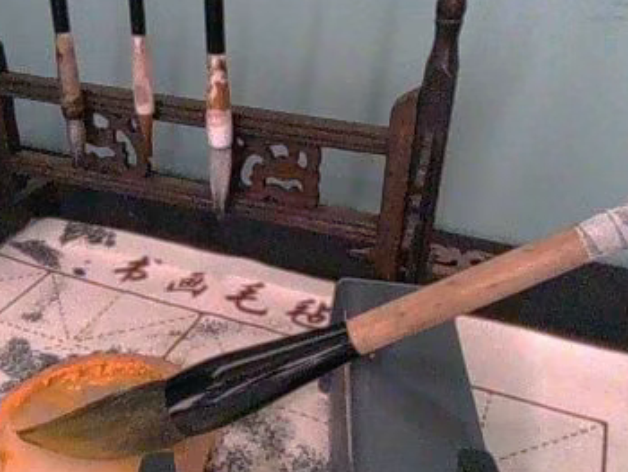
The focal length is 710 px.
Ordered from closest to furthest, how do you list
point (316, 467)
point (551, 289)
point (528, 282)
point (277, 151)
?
point (528, 282), point (316, 467), point (277, 151), point (551, 289)

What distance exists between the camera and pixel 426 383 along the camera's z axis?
24.1 cm

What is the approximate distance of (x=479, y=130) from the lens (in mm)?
428

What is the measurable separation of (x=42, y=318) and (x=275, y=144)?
0.155 metres

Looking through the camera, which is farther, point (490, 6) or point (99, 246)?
point (99, 246)

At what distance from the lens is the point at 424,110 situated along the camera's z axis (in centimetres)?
30.5

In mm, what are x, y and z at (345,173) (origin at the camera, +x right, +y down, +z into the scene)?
(20, -41, 468)

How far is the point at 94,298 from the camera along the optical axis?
15.03 inches

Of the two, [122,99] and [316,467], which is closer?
[316,467]

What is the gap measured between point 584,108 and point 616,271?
99 mm

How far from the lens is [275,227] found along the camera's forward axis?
1.468 feet

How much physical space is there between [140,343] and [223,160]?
0.101m

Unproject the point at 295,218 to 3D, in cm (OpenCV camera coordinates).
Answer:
(-1.0, -0.9, 35.3)

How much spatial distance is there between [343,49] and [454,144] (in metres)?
0.089

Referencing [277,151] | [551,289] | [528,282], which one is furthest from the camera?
[551,289]

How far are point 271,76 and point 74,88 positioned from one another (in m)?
0.148

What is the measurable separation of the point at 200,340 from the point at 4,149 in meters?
0.159

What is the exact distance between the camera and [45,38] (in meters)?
0.506

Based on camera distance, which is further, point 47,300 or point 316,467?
point 47,300

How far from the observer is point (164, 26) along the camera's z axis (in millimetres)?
470

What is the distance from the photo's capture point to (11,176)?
0.399m

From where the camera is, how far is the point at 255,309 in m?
0.376

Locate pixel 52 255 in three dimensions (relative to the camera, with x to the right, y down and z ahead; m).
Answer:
(-0.156, 0.012, 0.416)
